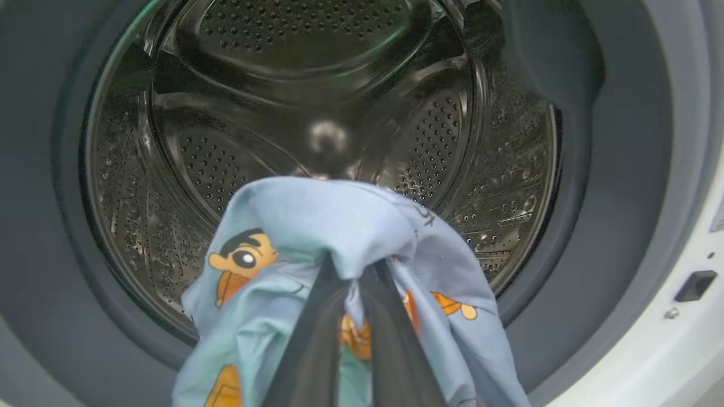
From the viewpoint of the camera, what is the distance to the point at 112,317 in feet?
0.513

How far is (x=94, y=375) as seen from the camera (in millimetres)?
132

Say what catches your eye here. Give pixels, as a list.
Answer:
- light blue garment (339, 226)
- steel drum (317, 113)

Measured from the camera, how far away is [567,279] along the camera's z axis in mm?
188

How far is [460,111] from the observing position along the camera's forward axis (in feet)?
1.316

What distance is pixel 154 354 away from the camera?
6.77 inches

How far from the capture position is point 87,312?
14.0 centimetres

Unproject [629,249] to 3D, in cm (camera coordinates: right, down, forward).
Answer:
(14.6, 2.8, 14.3)

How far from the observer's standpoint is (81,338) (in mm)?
132

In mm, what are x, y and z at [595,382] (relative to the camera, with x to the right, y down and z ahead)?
(138, 109, 154)

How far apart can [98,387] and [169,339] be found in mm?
63

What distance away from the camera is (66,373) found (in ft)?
0.388
